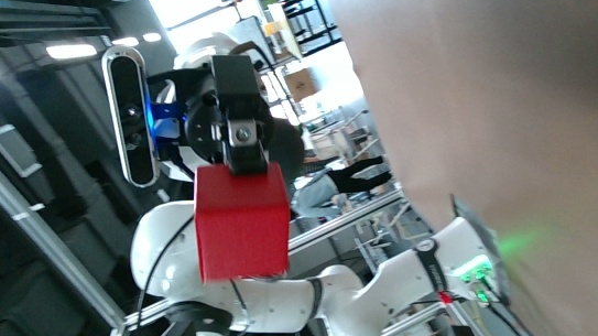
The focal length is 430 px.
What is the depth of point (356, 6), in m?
1.103
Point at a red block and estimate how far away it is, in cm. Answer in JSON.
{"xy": [240, 209], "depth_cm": 29.9}
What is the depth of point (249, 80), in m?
0.347
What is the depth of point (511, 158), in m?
0.649
